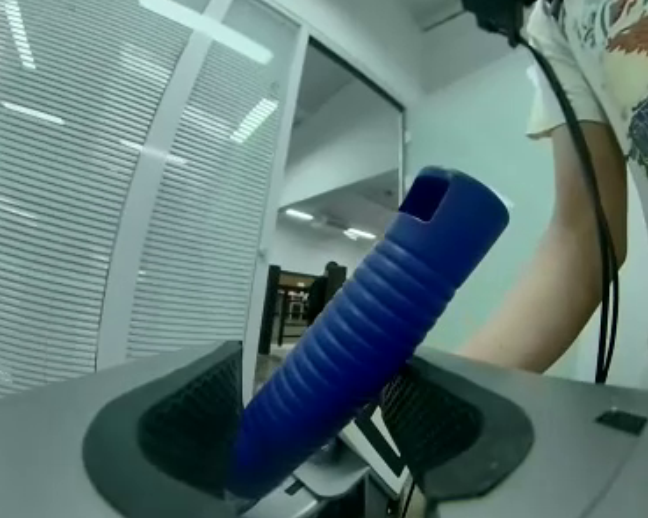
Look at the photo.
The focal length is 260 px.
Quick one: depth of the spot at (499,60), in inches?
Approx. 45.3 inches.

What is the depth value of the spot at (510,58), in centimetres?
Approx. 110.2 centimetres.

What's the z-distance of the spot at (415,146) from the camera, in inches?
Approx. 64.3 inches.

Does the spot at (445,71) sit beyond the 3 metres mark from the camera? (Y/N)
N.

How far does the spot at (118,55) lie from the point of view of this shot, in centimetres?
Approx. 60.7 centimetres.

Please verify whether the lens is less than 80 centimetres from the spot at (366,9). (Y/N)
N.

